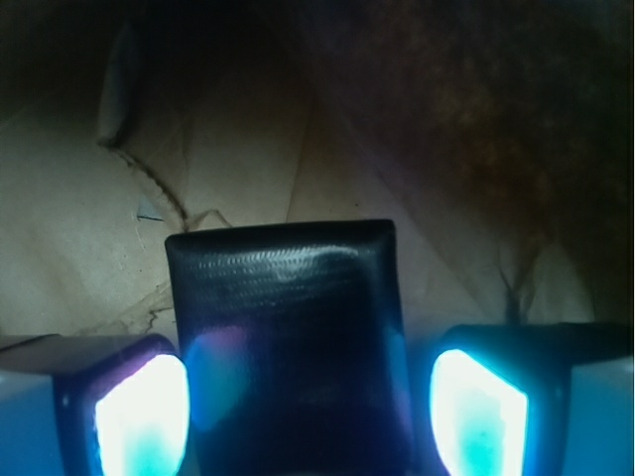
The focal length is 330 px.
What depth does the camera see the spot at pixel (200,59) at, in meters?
0.095 m
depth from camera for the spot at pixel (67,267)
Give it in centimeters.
8.9 cm
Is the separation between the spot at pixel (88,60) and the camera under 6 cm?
No
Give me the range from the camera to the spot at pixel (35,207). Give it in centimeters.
8.9 cm
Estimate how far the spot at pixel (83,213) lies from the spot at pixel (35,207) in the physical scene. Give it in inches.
0.6 in
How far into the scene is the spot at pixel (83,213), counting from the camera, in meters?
0.091 m
